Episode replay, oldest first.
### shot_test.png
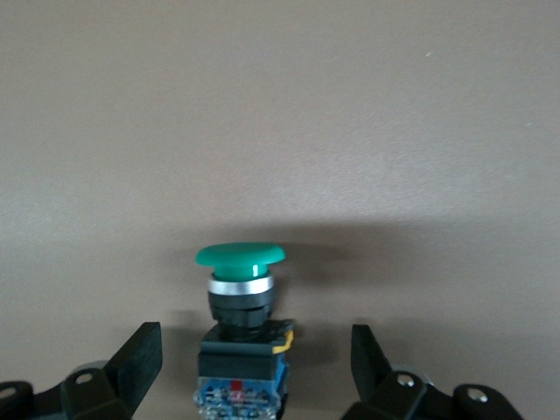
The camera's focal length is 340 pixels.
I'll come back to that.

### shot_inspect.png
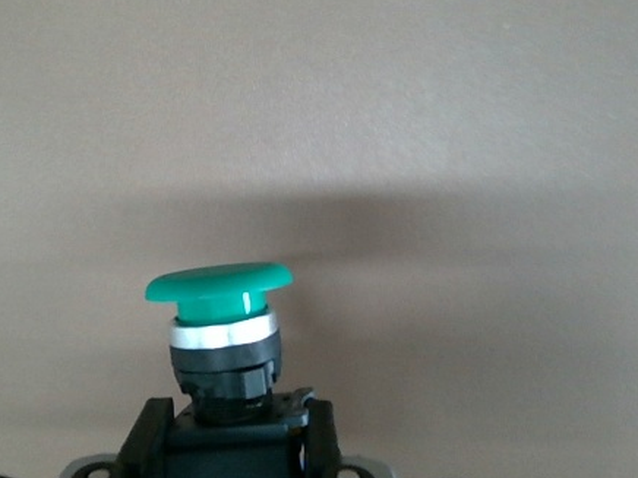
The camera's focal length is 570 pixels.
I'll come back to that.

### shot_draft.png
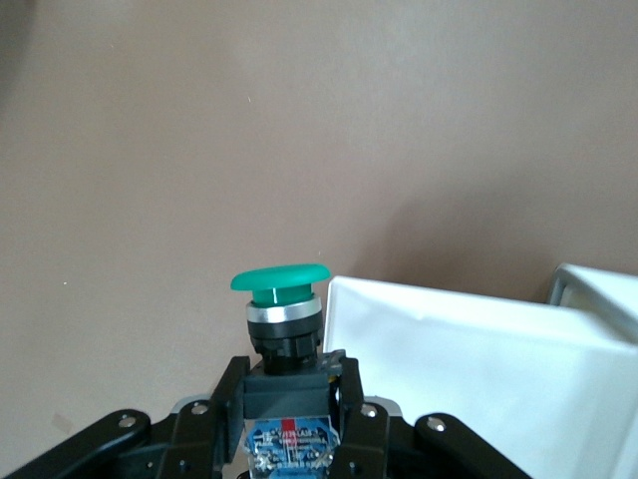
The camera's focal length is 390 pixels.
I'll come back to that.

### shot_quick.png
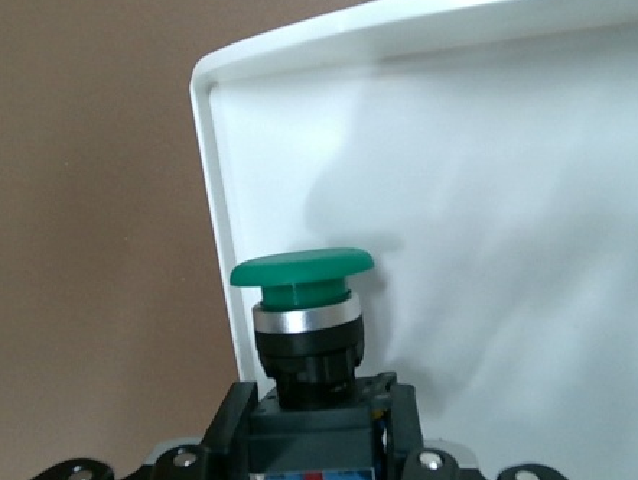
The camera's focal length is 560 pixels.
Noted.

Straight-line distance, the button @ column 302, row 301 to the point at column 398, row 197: 6cm.
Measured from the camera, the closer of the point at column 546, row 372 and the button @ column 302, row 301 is the button @ column 302, row 301.
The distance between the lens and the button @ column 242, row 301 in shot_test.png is 14cm.
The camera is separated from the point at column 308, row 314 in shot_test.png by 16cm.
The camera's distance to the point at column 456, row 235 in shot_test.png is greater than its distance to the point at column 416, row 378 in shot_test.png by 5cm.
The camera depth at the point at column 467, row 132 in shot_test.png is 15cm.
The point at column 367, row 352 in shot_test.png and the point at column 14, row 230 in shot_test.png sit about 20cm from each other.
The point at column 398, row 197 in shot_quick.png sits 19cm from the camera.
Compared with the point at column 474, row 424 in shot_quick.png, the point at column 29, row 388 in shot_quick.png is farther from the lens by 12cm.
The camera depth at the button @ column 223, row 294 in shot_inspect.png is 15cm.
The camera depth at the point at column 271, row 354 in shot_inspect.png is 15cm.
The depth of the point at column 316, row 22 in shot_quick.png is 13cm.
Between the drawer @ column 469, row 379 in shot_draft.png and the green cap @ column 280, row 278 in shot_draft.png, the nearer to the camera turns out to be the green cap.
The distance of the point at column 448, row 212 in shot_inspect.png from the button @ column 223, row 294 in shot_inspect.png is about 12cm.
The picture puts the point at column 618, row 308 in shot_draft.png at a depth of 27cm.
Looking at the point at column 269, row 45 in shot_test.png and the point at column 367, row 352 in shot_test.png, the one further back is the point at column 269, row 45 in shot_test.png.
